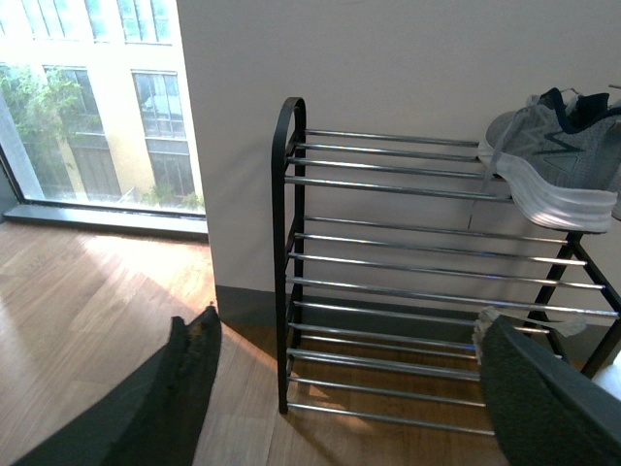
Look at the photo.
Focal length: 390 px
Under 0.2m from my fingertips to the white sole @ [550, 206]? Nope
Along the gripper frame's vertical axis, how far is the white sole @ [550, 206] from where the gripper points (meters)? Down: 0.075m
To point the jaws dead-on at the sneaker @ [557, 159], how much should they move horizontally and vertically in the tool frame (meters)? Right: 0.209m and down: 0.039m
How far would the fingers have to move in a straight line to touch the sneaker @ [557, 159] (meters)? 0.328m
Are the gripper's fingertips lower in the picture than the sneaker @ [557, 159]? Yep
